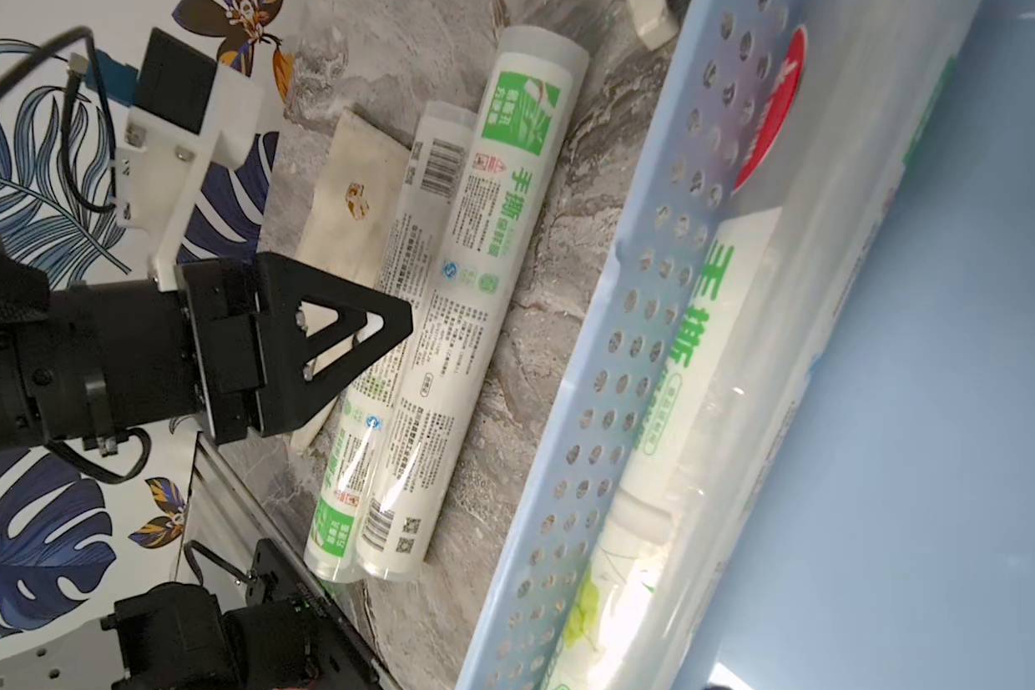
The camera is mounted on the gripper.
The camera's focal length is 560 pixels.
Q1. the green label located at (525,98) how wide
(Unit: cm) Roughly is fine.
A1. It's about 3 centimetres across.

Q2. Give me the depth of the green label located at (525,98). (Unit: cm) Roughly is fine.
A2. It's about 30 centimetres away.

